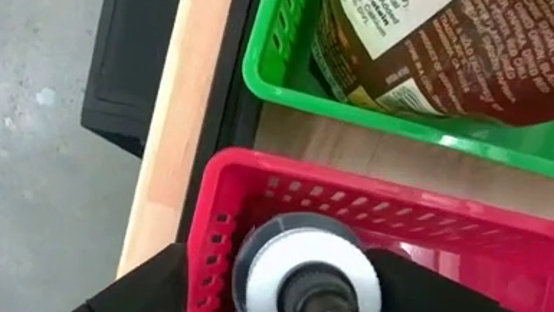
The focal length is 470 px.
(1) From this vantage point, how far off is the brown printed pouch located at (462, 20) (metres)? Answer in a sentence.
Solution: From where the picture was taken, the brown printed pouch located at (462, 20) is about 0.112m away.
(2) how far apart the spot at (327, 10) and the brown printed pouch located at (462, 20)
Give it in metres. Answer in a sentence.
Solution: The Euclidean distance from the spot at (327, 10) to the brown printed pouch located at (462, 20) measures 0.058m.
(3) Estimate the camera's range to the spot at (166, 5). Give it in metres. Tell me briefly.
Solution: The spot at (166, 5) is at a depth of 0.530m.
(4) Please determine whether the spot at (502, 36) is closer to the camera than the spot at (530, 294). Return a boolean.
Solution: true
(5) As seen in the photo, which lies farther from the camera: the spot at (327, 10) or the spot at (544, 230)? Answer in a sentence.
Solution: Looking at the spot at (327, 10) and the spot at (544, 230), the one further back is the spot at (327, 10).
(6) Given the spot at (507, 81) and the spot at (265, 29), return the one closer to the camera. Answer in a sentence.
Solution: Of the spot at (507, 81) and the spot at (265, 29), nearest the camera position is the spot at (507, 81).
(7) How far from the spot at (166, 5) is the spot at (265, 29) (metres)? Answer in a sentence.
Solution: A string stretched from the spot at (265, 29) to the spot at (166, 5) would measure 0.435m.
